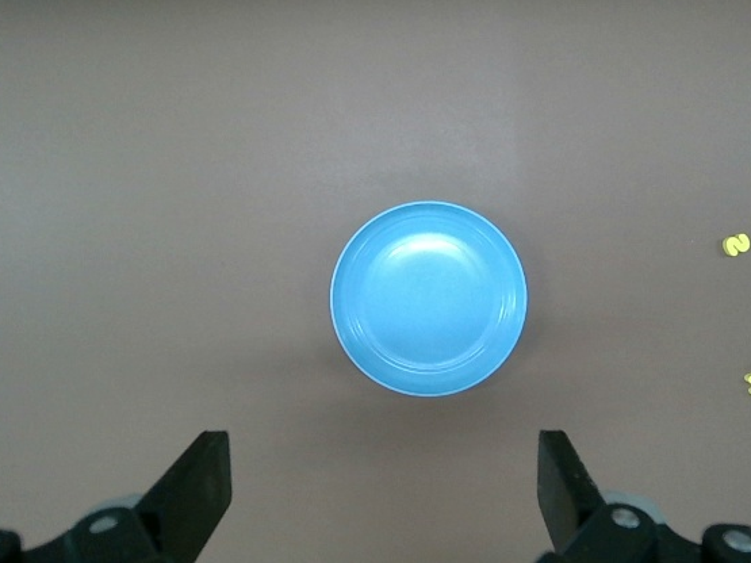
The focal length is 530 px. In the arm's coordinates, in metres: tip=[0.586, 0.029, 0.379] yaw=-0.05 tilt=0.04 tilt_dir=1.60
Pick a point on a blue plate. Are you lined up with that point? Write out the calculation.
Blue plate: at (428, 288)
Spot straight below the gripper: (410, 287)
Error right in the picture: about 0.019 m
Error up in the picture: about -0.002 m
Picture right, in the arm's axes = (cos(yaw), sin(yaw)) = (cos(-0.05), sin(-0.05)) = (0.999, -0.050)
Picture up, in the arm's axes = (-sin(yaw), cos(yaw)) = (0.050, 0.999)
Move = error right * picture right + error up * picture up = 0.019 * (0.999, -0.050) + (-0.002) * (0.050, 0.999) = (0.019, -0.003) m
Target = tip + move = (0.586, 0.029) + (0.019, -0.003) = (0.605, 0.026) m
Length of the move = sqrt(0.019^2 + (-0.003)^2) = 0.019 m
Lined up (within 0.02 m)? 0.019 < 0.02, so yes
